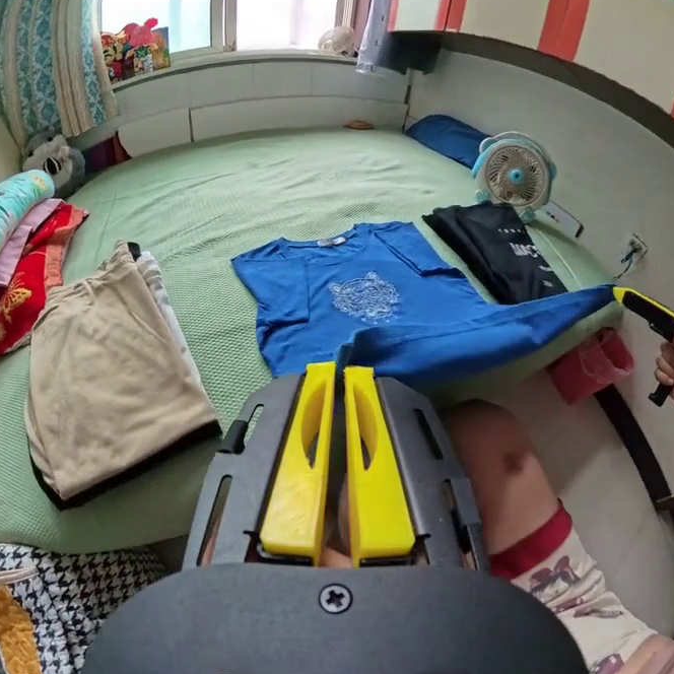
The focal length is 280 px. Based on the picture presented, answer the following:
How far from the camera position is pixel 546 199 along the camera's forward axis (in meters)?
0.773

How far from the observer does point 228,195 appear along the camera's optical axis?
80.1cm

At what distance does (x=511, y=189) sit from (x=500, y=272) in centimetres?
52.7

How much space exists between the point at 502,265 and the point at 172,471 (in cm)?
73.3

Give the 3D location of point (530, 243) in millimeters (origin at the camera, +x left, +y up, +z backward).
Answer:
(-527, 279, -670)

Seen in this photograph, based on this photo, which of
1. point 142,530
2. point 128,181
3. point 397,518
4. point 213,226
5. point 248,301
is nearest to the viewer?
point 397,518

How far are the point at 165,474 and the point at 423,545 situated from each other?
0.398 metres

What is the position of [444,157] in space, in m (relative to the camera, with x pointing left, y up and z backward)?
(-0.537, 0.945, -1.282)

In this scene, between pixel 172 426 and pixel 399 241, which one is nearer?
pixel 172 426

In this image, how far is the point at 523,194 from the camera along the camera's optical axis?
32.12 inches

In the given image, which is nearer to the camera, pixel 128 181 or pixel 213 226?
pixel 213 226

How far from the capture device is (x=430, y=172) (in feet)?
3.539

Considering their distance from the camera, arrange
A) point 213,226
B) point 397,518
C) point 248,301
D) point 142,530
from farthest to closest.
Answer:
point 213,226
point 248,301
point 142,530
point 397,518

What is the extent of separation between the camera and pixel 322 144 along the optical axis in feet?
4.007

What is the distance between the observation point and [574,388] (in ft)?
2.908

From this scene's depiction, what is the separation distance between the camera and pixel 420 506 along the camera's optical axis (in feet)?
0.211

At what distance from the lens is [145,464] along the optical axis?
321 millimetres

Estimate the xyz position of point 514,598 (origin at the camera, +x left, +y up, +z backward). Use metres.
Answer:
(-0.038, -0.053, -0.036)

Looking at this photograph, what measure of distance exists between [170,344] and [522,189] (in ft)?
3.655

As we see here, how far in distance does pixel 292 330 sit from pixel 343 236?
31.1 cm

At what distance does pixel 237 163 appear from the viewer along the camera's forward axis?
1.004 metres

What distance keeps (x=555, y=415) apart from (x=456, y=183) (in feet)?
3.382

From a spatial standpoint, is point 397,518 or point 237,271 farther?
point 237,271
